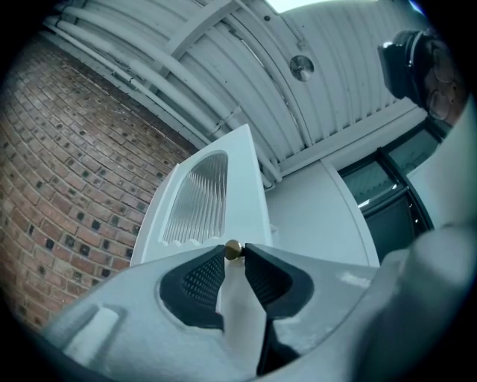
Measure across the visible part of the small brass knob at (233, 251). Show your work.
True size: about 1.7 cm
Opposite edges: (233, 239), (233, 259)
Size in the image = 259 - 239 = 20 px
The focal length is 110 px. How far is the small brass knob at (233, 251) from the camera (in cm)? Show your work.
Distance = focal length * true size / size in the image = 110 * 1.7 / 20 = 9.3 cm
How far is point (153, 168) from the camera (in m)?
0.61
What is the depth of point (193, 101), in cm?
72.9
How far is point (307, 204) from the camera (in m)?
1.23
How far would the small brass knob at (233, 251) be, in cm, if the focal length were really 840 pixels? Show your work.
Distance = focal length * true size / size in the image = 840 * 1.7 / 20 = 71.4 cm
